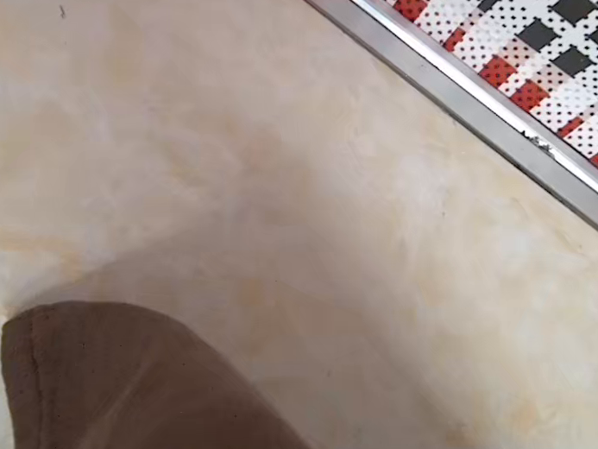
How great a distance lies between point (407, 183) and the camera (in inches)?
14.14

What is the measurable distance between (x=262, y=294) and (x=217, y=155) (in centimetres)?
7.6

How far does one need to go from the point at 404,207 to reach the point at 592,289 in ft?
0.474

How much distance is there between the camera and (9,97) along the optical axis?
0.295m

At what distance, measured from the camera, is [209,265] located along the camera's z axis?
309 mm

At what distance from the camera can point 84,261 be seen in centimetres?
28.9

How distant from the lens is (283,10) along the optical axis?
1.174 ft

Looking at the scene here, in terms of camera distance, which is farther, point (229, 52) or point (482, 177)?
point (482, 177)

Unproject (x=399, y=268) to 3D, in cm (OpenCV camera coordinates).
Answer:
(6.0, 2.3, 34.4)

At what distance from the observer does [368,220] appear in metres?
0.345

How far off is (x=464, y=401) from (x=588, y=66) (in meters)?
0.225

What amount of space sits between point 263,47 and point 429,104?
11.5cm

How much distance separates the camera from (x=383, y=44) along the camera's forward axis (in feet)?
1.302

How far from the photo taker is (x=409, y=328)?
0.338 meters

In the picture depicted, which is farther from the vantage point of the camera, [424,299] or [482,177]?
[482,177]

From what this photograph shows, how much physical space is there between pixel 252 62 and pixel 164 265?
0.408 feet

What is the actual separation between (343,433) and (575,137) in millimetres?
280

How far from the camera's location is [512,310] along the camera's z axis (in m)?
0.363

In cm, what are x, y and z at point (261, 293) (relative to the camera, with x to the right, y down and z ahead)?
(-1.9, 3.3, 31.4)

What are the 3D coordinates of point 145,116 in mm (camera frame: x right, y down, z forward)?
(-83, -56, 315)
